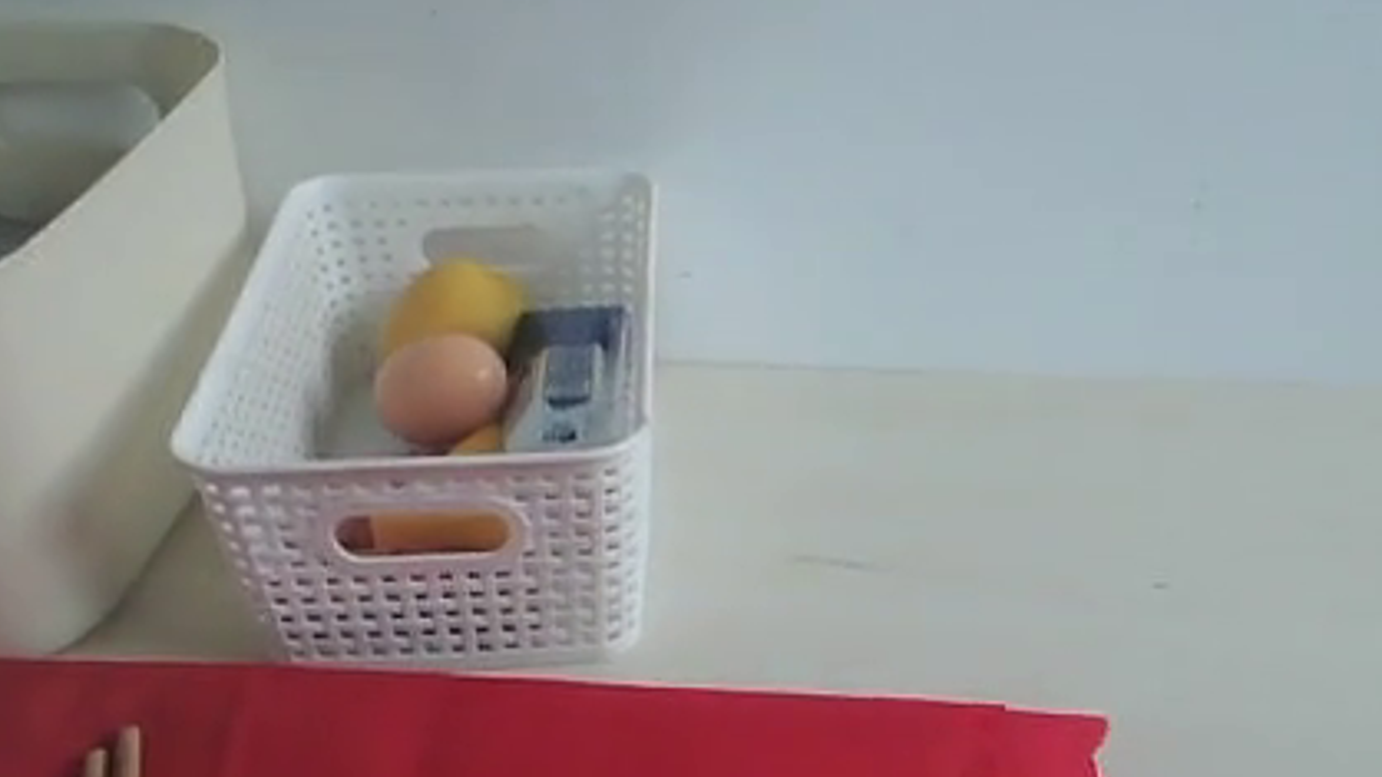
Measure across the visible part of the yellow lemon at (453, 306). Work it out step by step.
Real span: about 5.3 cm
Endpoints: (390, 308), (522, 304)
Span in the image = sqrt((522 - 390)^2 + (308 - 304)^2) = 132 px
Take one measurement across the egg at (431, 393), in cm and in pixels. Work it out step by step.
Real span: about 5.1 cm
Endpoints: (375, 393), (504, 393)
Span in the image = 504 - 375 = 129 px
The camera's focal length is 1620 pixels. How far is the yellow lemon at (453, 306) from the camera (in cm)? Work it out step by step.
Depth = focal length * real span / span in the image = 1620 * 5.3 / 132 = 65.0 cm
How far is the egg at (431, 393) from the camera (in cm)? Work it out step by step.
Depth = focal length * real span / span in the image = 1620 * 5.1 / 129 = 64.0 cm
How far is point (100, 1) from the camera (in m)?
0.653
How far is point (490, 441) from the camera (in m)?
0.599
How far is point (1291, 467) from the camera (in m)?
0.642
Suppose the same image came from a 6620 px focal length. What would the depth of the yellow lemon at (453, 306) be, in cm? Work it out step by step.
Depth = focal length * real span / span in the image = 6620 * 5.3 / 132 = 265.8 cm
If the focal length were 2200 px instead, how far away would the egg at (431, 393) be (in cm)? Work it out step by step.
Depth = focal length * real span / span in the image = 2200 * 5.1 / 129 = 87.0 cm
